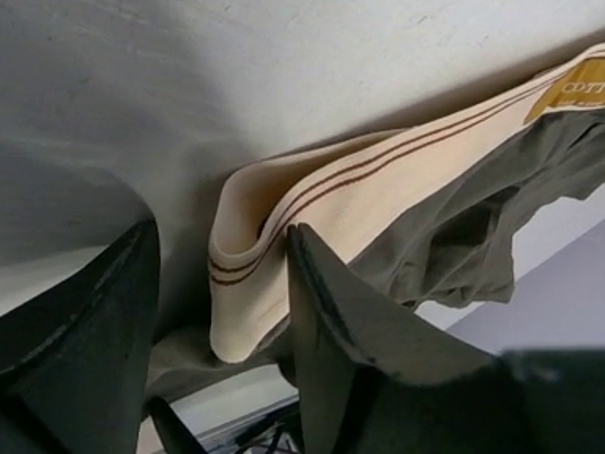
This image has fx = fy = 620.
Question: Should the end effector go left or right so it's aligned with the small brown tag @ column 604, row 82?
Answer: Right.

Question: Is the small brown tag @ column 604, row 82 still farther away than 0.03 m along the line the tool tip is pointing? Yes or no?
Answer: Yes.

